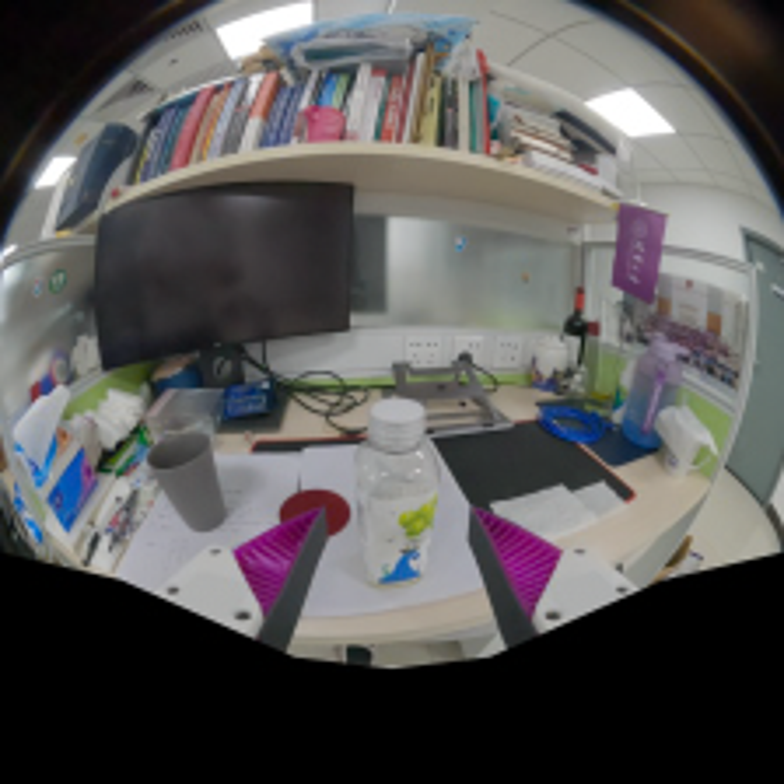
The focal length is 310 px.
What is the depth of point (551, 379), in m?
0.71
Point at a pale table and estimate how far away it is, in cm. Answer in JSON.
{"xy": [596, 533], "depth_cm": 29.0}
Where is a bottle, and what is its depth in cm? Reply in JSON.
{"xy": [400, 491], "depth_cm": 18.5}
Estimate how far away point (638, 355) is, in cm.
46.3
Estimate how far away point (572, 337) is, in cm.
70.8
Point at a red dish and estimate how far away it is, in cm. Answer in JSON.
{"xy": [306, 498], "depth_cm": 36.7}
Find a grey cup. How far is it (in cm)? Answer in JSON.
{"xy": [187, 477], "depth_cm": 25.0}
